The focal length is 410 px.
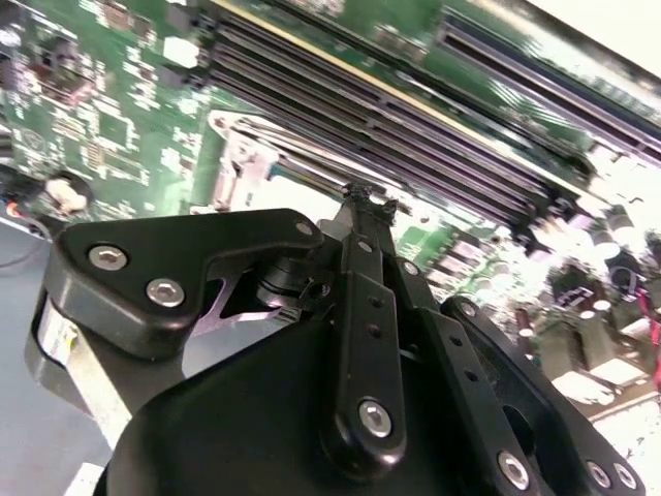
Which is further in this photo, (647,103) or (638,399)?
(638,399)

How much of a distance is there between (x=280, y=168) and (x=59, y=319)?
110mm

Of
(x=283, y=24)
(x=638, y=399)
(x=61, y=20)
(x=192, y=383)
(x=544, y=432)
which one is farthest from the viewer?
(x=638, y=399)

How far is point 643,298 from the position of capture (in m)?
0.16

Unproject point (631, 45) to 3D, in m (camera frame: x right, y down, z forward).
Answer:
(0.086, -0.057, 0.115)

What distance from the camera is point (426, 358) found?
8.9 centimetres

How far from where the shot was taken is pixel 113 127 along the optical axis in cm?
17.9

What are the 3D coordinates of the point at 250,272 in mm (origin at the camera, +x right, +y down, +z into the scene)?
(-21, 7, 109)

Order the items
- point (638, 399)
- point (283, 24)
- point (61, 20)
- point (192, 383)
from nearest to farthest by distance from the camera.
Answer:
point (192, 383), point (283, 24), point (61, 20), point (638, 399)

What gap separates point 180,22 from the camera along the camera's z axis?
0.12 meters

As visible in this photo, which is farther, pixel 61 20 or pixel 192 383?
pixel 61 20

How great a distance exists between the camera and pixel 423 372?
0.289 ft

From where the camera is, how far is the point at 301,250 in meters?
0.10

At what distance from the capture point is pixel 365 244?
0.12 metres

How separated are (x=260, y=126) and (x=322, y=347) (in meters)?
0.11

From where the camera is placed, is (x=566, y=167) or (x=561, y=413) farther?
(x=566, y=167)

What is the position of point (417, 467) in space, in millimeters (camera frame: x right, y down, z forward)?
(15, 36, 66)

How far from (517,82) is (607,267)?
9.8 cm

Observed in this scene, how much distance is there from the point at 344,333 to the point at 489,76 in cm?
10.3

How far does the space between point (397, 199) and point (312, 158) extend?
3.9 centimetres

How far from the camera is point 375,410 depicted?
64 millimetres

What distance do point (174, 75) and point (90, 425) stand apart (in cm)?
16.0

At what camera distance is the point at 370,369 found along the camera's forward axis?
0.07 m
